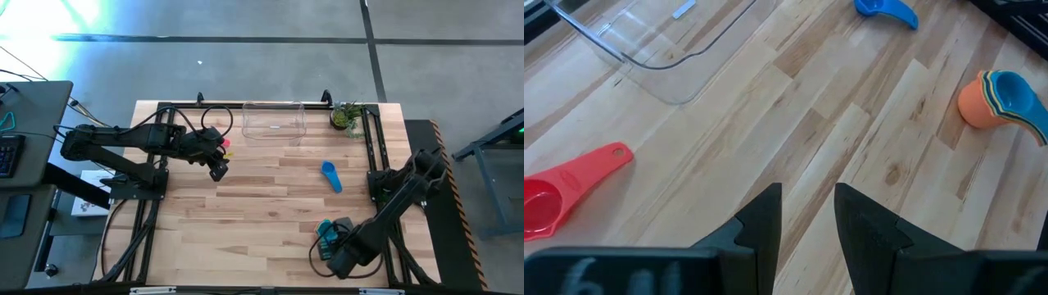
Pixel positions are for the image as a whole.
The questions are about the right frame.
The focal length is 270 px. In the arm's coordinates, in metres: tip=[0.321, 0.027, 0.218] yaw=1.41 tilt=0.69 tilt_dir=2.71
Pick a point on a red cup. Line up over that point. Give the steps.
Red cup: at (557, 188)
Where the gripper would land: (756, 221)
Error right in the picture ≈ -0.205 m
Error up in the picture ≈ 0.029 m
Picture right, in the arm's axes = (cos(yaw), sin(yaw)) = (cos(1.41), sin(1.41)) = (0.160, 0.987)
Picture up, in the arm's axes = (-sin(yaw), cos(yaw)) = (-0.987, 0.160)
Move = error right · picture right + error up · picture up = -0.205 · (0.160, 0.987) + 0.029 · (-0.987, 0.160) = (-0.061, -0.198) m
Target = tip + move = (0.321, 0.027) + (-0.061, -0.198) = (0.260, -0.171) m
Distance to move = √((-0.061)² + (-0.198)²) = 0.207 m
Lined up before moving (within 0.02 m)? 0.207 ≥ 0.02, so no
